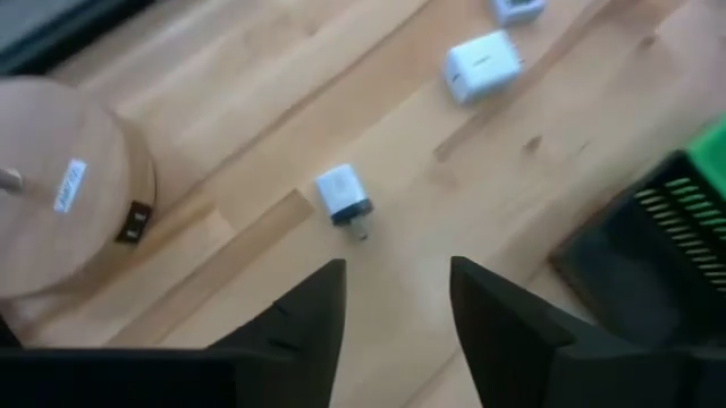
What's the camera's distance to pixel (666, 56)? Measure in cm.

approximately 30.2 centimeters

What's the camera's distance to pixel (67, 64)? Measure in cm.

approximately 26.6 centimeters

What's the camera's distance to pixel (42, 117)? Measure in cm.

approximately 22.8 centimeters

